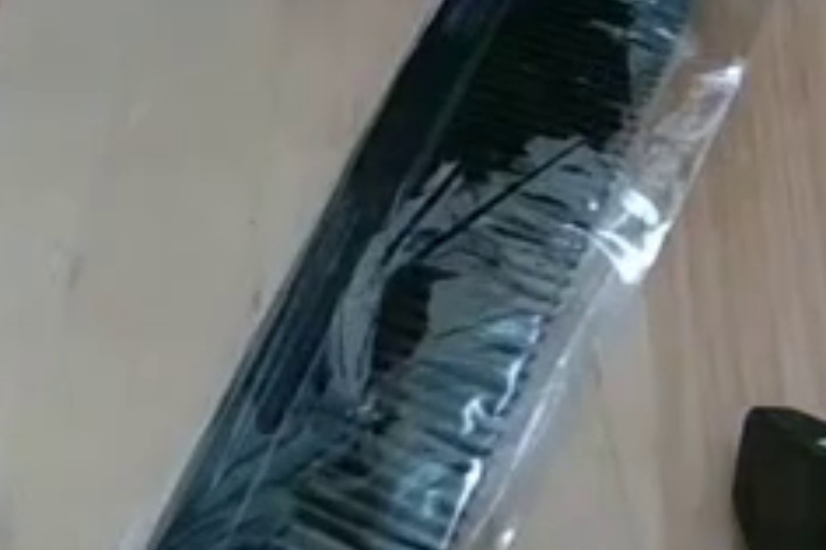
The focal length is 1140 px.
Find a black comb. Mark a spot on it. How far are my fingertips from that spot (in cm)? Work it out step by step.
Where the fingertips would meet: at (368, 453), depth: about 10.9 cm
Black comb: at (337, 492), depth: about 12.1 cm
Forward = object depth - fingertip depth = 12.1 - 10.9 = 1.2 cm
Right of the fingertips: about -0.2 cm
Down from the fingertips: about 0.6 cm
Distance = sqrt(forward^2 + right^2 + down^2) = sqrt(1.2^2 + (-0.2)^2 + 0.6^2) = 1.4 cm
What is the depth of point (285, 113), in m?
0.146
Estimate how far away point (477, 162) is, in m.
0.134
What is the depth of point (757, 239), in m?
0.122
